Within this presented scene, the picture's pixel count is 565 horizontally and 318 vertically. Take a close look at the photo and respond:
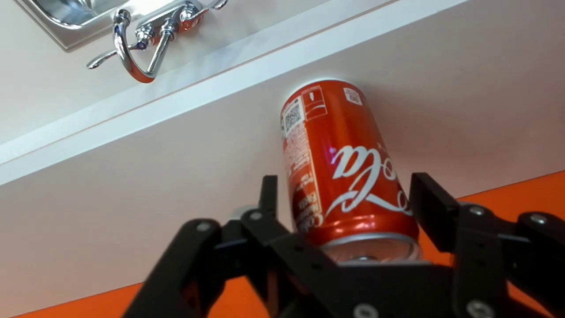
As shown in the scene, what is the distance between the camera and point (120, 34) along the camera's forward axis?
0.451 meters

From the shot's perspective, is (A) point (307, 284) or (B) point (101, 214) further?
(B) point (101, 214)

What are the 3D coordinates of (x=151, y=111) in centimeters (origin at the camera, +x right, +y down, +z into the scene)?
(-8.9, -3.2, 21.6)

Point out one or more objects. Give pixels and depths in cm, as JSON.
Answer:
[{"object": "can", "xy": [337, 128], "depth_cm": 16.3}]

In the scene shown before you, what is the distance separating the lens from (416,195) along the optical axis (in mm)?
157

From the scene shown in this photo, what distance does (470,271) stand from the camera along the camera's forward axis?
0.082m

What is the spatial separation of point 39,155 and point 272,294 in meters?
0.228

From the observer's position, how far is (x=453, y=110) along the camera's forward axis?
22.1 cm

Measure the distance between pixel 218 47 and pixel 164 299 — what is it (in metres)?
0.688

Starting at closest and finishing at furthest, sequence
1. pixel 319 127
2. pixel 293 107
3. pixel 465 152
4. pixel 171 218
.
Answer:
pixel 319 127, pixel 293 107, pixel 465 152, pixel 171 218

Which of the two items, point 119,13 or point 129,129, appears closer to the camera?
point 129,129

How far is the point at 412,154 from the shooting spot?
0.826 feet

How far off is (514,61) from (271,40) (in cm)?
50.2

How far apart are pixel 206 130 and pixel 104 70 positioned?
642 mm

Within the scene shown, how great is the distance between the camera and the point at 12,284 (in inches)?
14.25

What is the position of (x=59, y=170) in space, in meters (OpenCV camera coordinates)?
(-0.160, 0.008, 0.230)

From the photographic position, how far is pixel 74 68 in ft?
2.337

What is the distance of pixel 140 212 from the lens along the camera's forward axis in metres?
0.277
